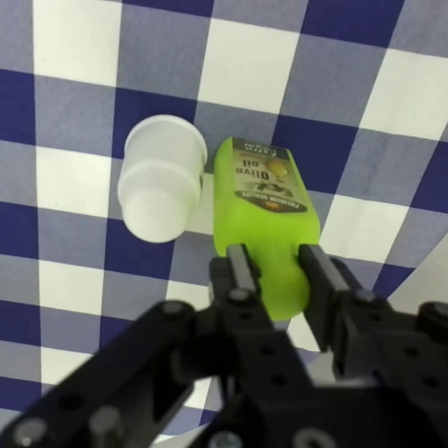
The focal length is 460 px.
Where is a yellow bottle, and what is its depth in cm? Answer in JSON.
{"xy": [264, 213], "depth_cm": 17.1}
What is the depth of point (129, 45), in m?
0.227
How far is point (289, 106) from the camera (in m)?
0.236
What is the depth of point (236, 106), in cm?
23.8
